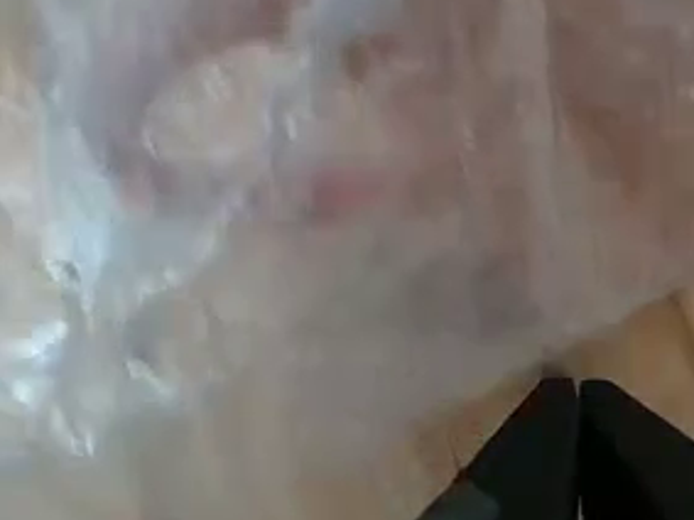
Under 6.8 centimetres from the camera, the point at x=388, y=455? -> No.
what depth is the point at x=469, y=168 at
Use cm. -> Close to 14.1 centimetres.
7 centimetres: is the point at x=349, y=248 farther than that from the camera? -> Yes.
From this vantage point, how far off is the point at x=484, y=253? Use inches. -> Maybe 5.5 inches.
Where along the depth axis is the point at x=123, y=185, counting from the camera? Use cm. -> Its depth is about 16.7 centimetres.
